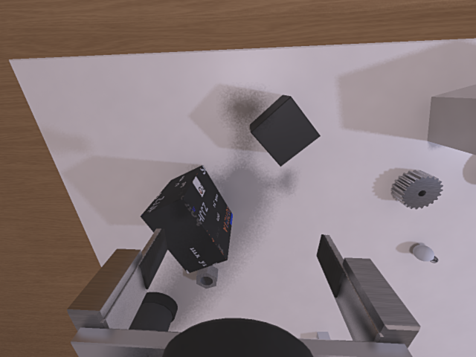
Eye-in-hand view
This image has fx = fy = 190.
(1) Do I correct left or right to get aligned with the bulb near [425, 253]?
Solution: right
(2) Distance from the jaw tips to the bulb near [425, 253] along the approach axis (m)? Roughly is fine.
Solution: 0.14
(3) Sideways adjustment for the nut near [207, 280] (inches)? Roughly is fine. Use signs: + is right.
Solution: -3
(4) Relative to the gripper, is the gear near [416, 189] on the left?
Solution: No
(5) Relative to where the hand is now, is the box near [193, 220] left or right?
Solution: left
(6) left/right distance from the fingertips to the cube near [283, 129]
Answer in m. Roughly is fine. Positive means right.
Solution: +0.04
